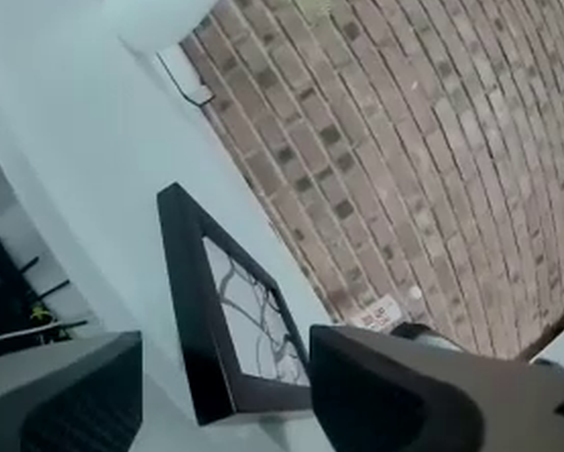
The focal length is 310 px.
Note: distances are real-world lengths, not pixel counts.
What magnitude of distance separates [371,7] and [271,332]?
75.1 cm

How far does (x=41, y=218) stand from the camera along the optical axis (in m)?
0.16

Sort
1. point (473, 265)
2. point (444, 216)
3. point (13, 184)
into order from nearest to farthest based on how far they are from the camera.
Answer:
point (13, 184)
point (444, 216)
point (473, 265)

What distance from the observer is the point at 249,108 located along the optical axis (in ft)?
2.16

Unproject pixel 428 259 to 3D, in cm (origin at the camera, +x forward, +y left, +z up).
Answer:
(86.5, -41.6, -10.3)

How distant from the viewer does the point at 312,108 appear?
680 millimetres

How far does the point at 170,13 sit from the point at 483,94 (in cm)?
82.7

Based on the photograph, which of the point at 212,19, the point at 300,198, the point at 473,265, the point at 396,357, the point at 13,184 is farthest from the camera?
the point at 473,265

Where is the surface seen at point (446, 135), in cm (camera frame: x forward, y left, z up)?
(74.9, -43.7, 22.2)

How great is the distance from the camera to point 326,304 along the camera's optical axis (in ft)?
2.83

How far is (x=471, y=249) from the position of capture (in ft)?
2.88

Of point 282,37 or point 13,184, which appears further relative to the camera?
point 282,37

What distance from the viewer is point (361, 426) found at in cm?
7.8

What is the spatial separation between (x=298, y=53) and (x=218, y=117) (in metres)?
0.24

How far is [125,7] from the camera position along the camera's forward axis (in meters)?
0.23

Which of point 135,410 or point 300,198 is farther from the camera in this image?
point 300,198

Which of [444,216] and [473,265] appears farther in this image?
[473,265]

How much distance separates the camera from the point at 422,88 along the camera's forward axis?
2.295 feet

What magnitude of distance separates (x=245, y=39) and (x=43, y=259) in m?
0.73

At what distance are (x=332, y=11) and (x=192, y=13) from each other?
482mm

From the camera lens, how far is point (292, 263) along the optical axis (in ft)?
2.27

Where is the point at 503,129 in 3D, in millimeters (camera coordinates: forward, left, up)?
(769, -639, 247)

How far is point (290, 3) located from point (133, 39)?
49.0cm
